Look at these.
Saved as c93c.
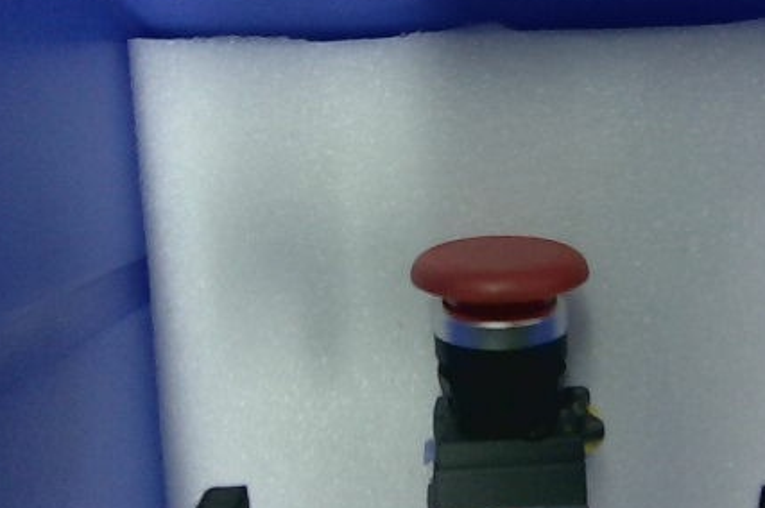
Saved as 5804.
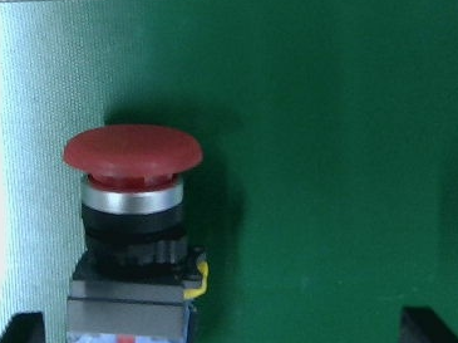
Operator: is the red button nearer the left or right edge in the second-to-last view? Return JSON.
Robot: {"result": "right"}
